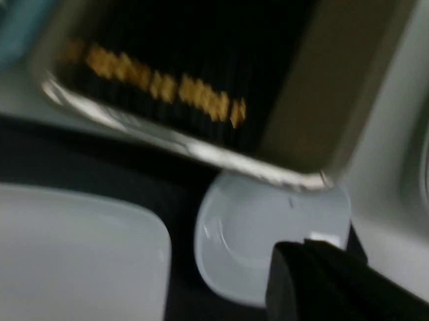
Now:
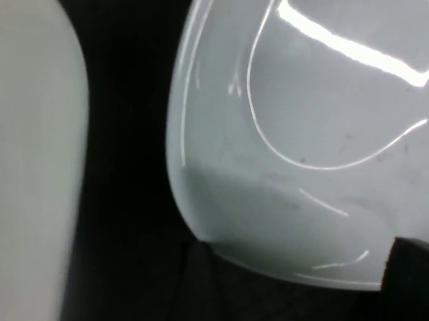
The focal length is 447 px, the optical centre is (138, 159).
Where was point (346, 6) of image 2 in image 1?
[262, 237]
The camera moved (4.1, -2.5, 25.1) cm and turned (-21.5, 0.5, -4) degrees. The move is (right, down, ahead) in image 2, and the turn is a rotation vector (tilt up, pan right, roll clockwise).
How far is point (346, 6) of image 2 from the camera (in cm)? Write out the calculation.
Same point in image 1: (262, 237)
Lens distortion: small
Without the rotation = (262, 237) rotated by (21.5, -0.5, 4) degrees = (258, 76)
Parallax in x = 258 − 346 = -88 px
Pixels from centre = 258 − 138 = 120 px
Depth = (focal length × move right − pixels from centre × move ahead) / parallax = (447 × 4.1 − 120 × 25.1) / (-88) = (1832.7 − 3012) / (-88) = -1179.3 / (-88) = 13.4 cm
